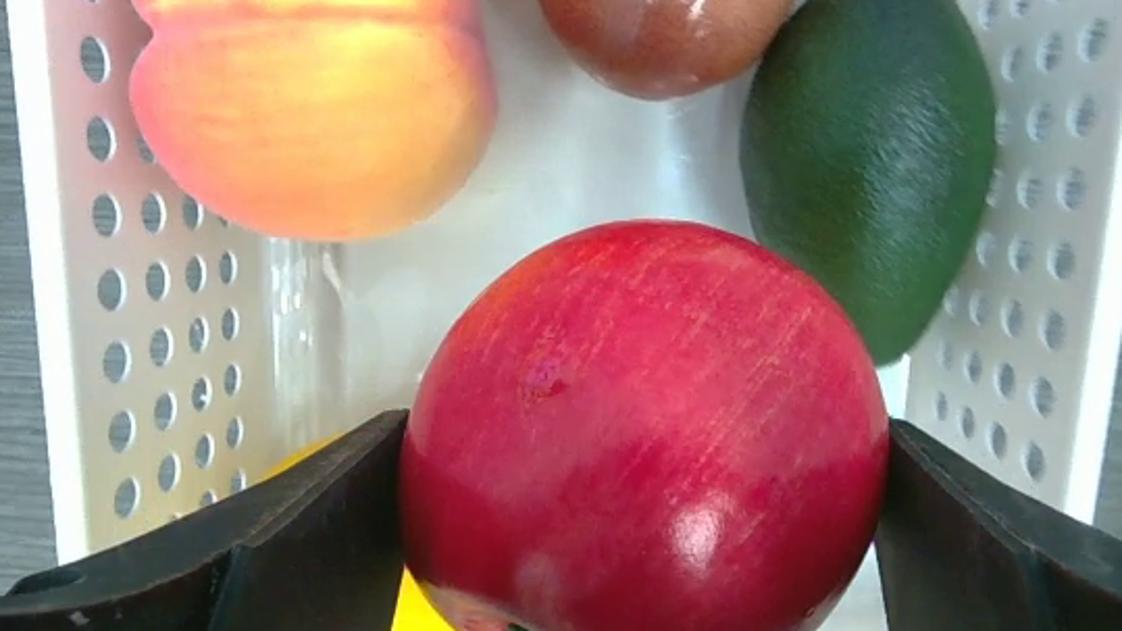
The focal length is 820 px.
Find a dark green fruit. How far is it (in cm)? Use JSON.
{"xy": [867, 134], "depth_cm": 17.5}
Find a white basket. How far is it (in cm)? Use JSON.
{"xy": [182, 388], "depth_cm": 19.0}
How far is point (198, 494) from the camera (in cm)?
20.0
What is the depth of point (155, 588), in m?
0.070
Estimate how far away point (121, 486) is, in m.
0.171
